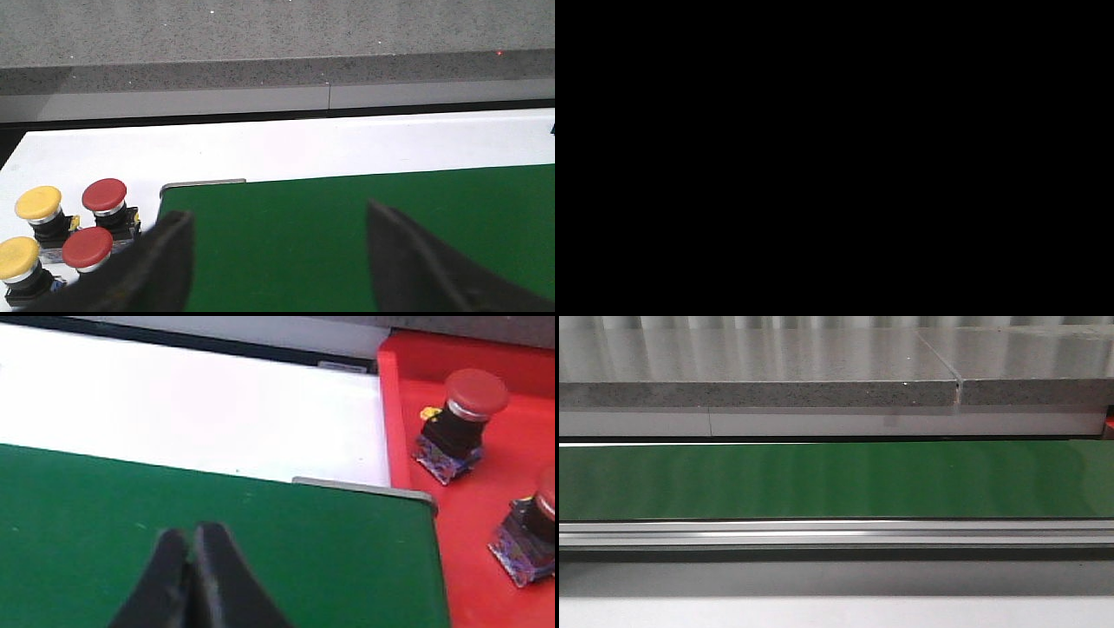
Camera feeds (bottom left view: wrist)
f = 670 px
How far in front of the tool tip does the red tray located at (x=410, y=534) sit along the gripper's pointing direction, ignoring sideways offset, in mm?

207 millimetres

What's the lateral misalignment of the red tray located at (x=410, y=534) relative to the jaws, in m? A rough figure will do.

right: 0.11 metres

